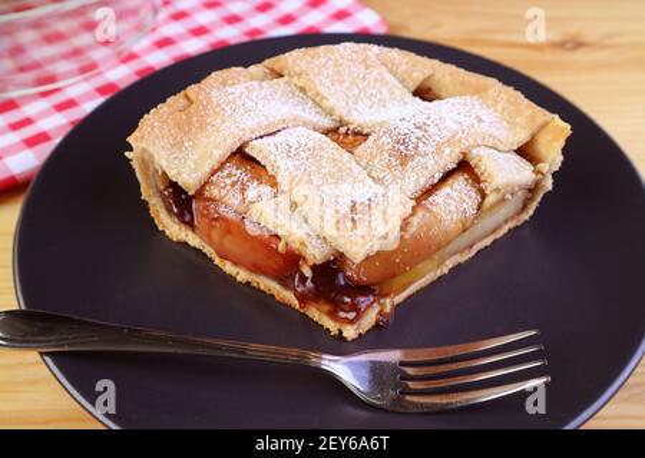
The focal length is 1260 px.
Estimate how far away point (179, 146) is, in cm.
44.3
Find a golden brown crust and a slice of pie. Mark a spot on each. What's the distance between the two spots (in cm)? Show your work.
Golden brown crust: at (392, 99), depth: about 45.7 cm
Slice of pie: at (343, 172), depth: about 42.3 cm
Gap across the image: about 3.3 cm
Depth gap = 45.7 - 42.3 = 3.4 cm
Straight-line distance = sqrt(gap across the image^2 + depth gap^2) = sqrt(3.3^2 + 3.4^2) = 4.7 cm
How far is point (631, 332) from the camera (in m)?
0.41
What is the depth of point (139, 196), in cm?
46.6
